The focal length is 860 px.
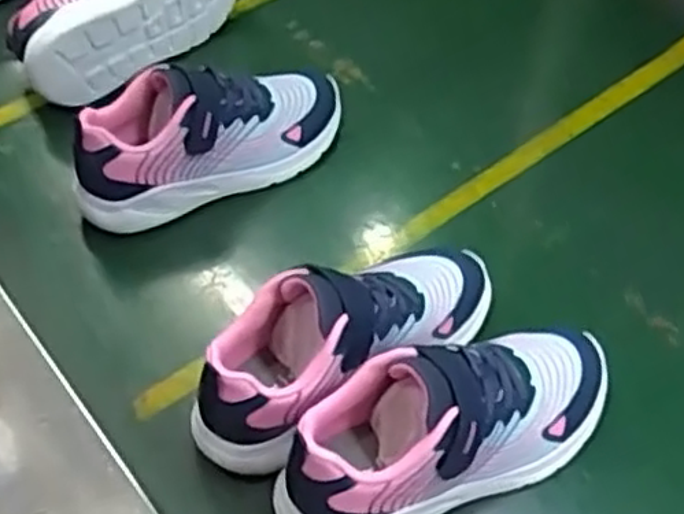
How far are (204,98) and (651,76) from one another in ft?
1.427

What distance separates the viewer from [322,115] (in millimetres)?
756

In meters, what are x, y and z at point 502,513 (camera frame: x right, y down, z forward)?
(0.105, 0.168, 0.559)

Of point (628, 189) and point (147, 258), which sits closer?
point (147, 258)

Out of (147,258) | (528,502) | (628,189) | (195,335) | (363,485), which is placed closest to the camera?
(363,485)

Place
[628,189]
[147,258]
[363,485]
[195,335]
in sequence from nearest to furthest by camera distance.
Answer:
[363,485], [195,335], [147,258], [628,189]

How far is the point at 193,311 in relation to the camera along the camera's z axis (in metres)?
0.670

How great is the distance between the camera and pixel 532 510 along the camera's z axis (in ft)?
1.837

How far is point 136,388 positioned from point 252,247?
19.5 cm

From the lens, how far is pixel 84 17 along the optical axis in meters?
0.782

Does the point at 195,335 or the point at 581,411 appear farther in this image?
the point at 195,335

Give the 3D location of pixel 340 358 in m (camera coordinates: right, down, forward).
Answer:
(-0.001, 0.064, 0.539)

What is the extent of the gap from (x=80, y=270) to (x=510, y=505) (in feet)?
1.260

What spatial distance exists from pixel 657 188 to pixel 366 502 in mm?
475

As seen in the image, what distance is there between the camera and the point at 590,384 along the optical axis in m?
0.574

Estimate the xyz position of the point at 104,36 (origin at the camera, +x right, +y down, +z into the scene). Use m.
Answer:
(-0.211, -0.196, 0.772)

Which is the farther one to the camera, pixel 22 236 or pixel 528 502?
pixel 22 236

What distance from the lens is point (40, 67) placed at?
2.534 feet

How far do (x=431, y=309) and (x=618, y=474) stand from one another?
17.0 centimetres

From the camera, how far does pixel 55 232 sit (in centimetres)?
71.7

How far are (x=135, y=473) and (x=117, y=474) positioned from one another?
0.057 feet

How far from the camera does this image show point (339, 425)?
1.818 feet

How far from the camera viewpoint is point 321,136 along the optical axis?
755 millimetres
